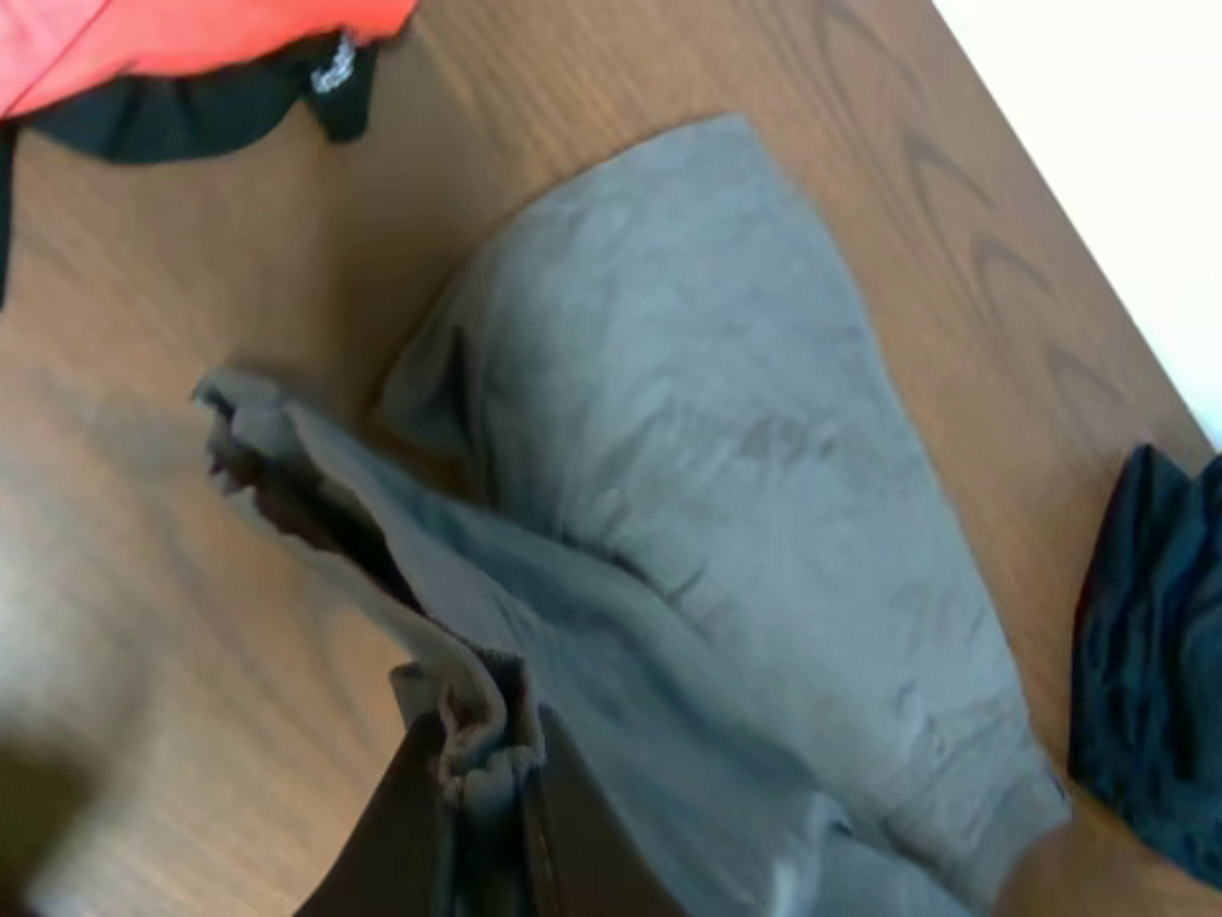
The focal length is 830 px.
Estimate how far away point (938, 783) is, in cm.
50.0
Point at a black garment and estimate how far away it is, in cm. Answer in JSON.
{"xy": [1185, 627], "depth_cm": 55.5}
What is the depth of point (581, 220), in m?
0.413
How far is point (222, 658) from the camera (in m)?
0.327
